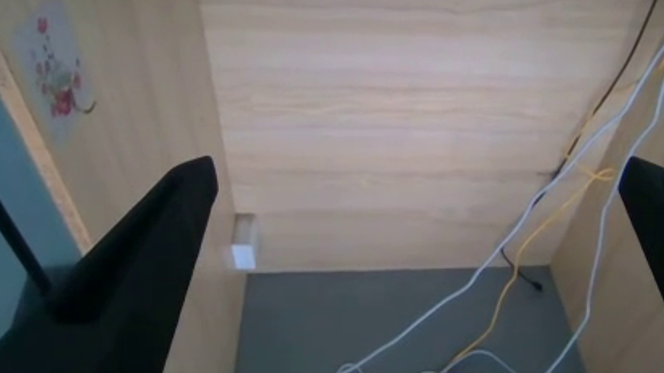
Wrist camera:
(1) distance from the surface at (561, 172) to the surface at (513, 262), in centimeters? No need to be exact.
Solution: They're about 29 centimeters apart.
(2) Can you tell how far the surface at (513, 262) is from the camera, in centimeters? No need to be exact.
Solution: Close to 125 centimeters.
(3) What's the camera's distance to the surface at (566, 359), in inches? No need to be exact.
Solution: Somewhere near 44 inches.
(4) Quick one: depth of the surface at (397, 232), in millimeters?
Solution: The surface at (397, 232) sits about 1167 millimeters away.
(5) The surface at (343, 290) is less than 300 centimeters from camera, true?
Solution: yes
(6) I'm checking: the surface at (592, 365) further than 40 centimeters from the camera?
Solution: yes
